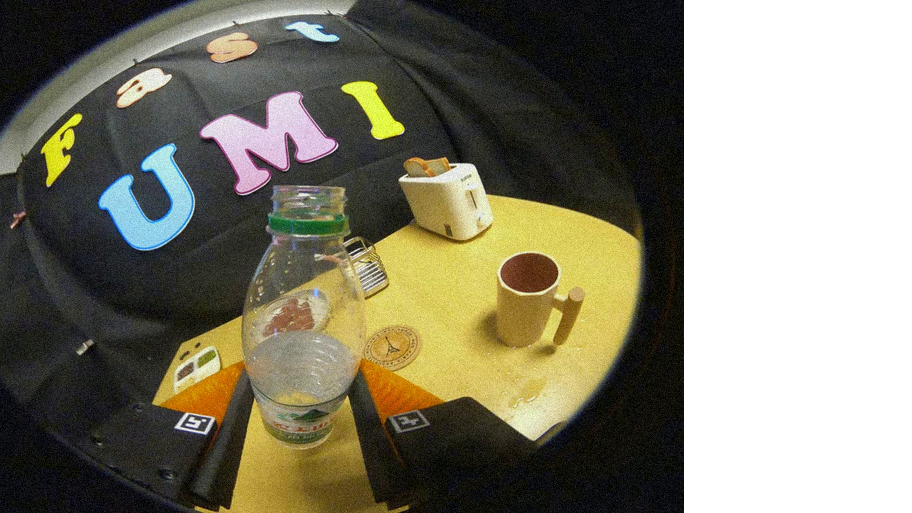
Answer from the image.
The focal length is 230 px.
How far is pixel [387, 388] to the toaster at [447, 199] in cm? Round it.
48 cm
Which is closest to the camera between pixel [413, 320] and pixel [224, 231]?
pixel [413, 320]
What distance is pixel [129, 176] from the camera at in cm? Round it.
49 cm
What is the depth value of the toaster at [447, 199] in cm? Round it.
47 cm
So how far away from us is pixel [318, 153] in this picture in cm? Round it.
70 cm
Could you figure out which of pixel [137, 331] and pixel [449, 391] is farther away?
pixel [137, 331]
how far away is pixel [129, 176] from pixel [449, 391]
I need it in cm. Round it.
101 cm
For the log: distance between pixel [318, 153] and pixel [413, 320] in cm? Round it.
63 cm
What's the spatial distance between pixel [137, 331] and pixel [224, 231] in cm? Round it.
58 cm
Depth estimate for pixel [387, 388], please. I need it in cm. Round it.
10 cm
